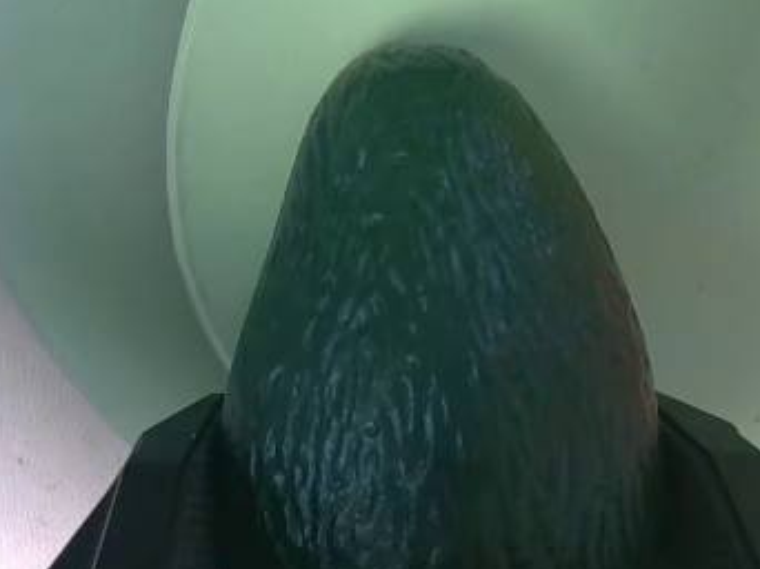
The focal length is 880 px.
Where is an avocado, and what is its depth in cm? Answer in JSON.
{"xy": [441, 458], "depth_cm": 8.9}
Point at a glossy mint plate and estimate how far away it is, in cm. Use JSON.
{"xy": [707, 7], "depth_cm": 13.9}
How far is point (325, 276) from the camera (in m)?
0.10
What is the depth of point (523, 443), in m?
0.09
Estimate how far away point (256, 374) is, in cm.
10.0
